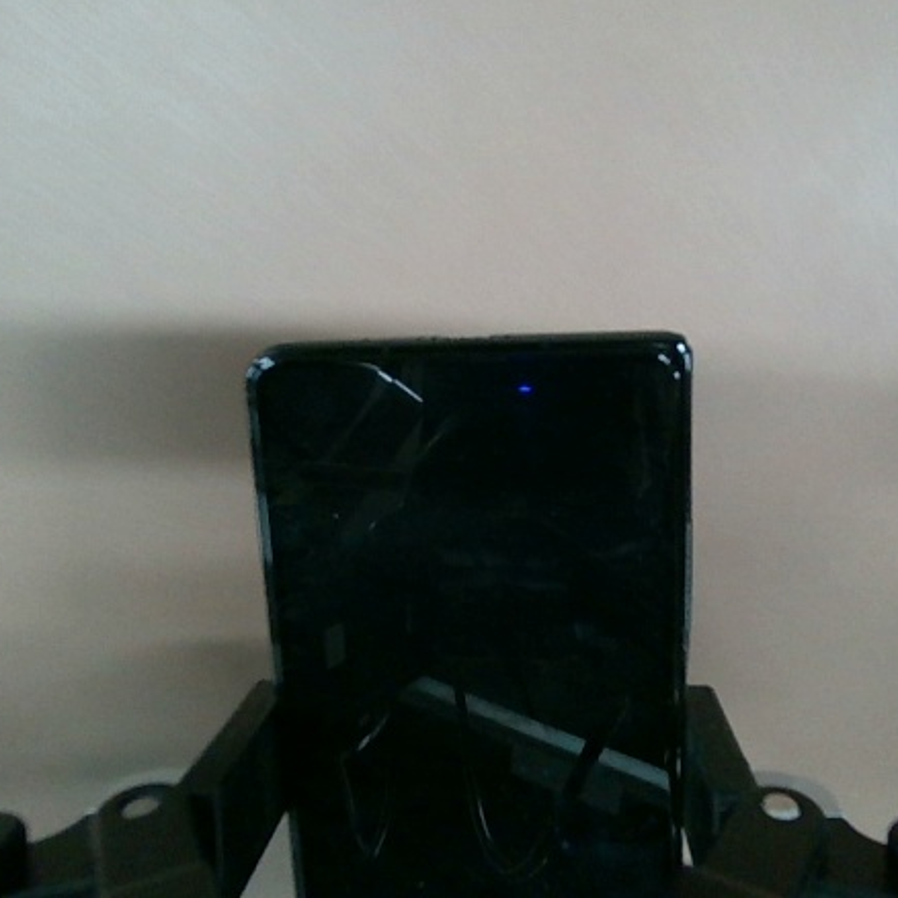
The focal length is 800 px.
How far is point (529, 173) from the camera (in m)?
0.18
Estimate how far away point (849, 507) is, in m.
0.21
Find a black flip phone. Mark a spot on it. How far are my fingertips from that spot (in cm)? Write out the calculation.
Where the fingertips would meet: pixel (483, 715), depth ~ 16.4 cm
Black flip phone: pixel (474, 503), depth ~ 12.9 cm
Ahead = object depth - fingertip depth = 12.9 - 16.4 = -3.5 cm
Right of the fingertips ~ 0.1 cm
Down from the fingertips ~ -4.8 cm
Distance = sqrt(ahead**2 + right**2 + down**2) = sqrt((-3.5)**2 + 0.1**2 + (-4.8)**2) = 5.9 cm
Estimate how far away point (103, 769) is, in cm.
17.9
